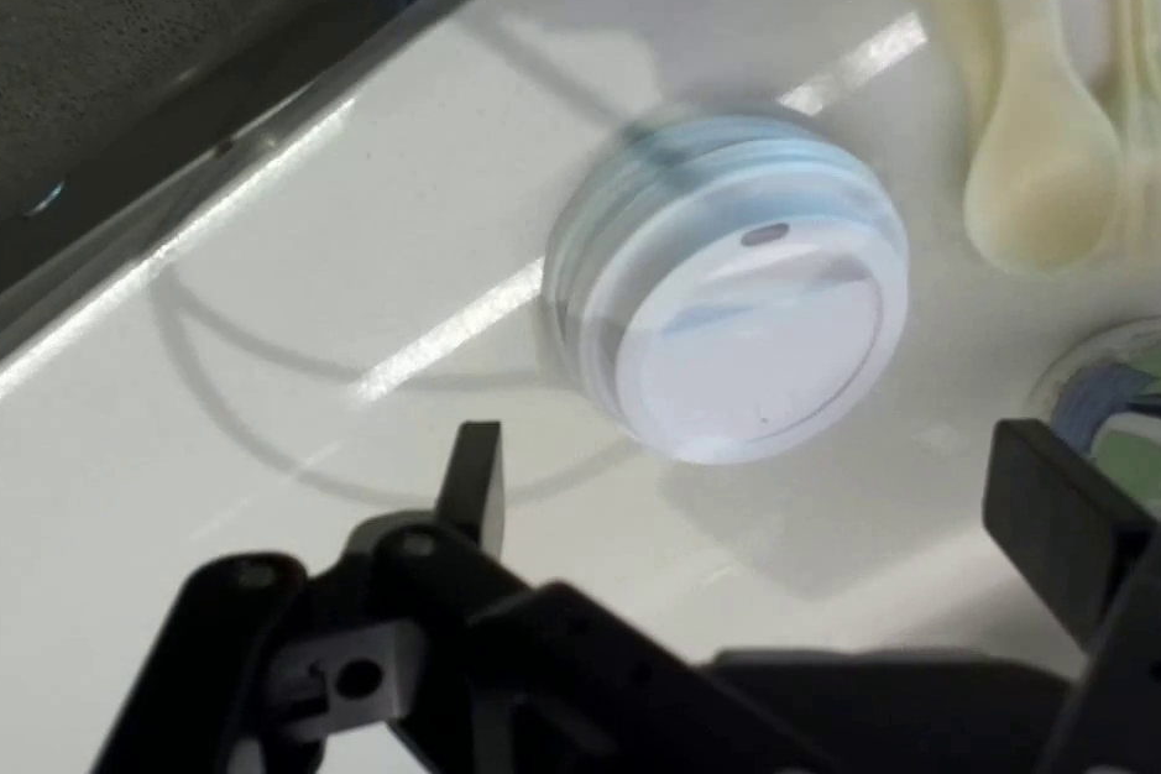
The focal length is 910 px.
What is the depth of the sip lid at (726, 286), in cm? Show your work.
Physical size ≈ 8.4 cm
Edges: (614, 417), (843, 151)
Apparent size = √((843 - 614)² + (417 - 151)²) = 351 px
Depth = focal length × physical size / apparent size = 910 × 8.4 / 351 = 21.8 cm
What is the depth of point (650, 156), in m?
0.213
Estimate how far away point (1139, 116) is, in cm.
20.9
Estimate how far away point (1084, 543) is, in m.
0.130
